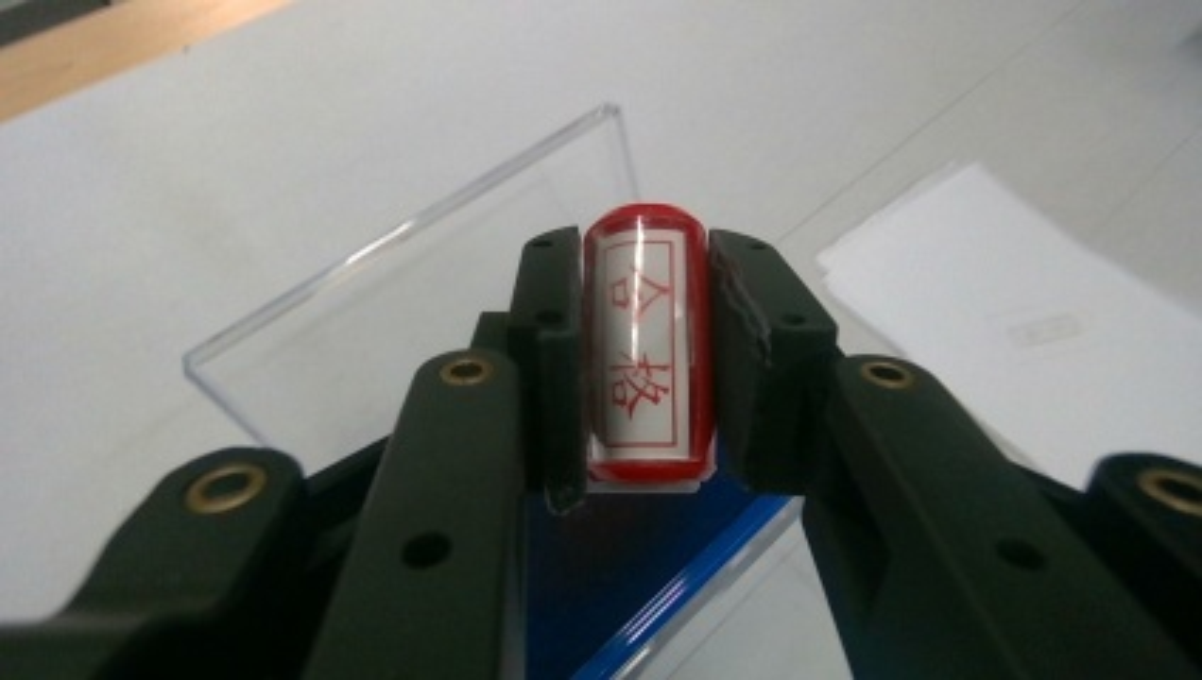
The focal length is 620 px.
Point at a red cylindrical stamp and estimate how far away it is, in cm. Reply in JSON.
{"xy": [644, 245], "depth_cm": 10.6}
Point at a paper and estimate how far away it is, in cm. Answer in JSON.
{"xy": [1061, 347], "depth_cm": 25.3}
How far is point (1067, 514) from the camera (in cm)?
6.7
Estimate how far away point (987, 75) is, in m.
0.332
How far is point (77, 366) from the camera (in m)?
0.241
